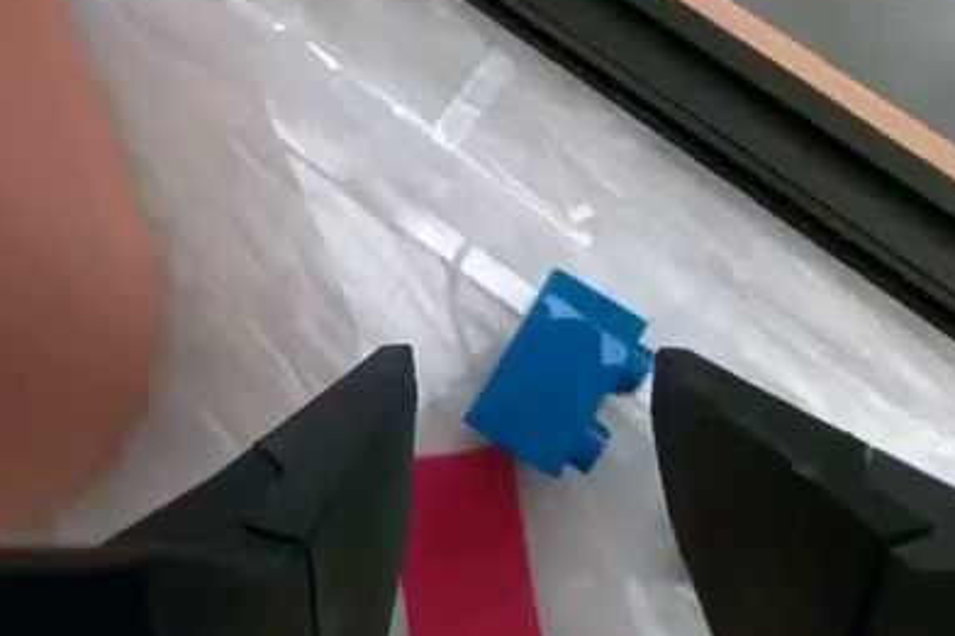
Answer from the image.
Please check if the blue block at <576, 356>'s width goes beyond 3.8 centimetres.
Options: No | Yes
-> No
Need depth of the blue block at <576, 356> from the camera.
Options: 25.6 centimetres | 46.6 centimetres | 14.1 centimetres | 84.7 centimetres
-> 14.1 centimetres
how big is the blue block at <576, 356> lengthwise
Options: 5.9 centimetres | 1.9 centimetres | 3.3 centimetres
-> 3.3 centimetres
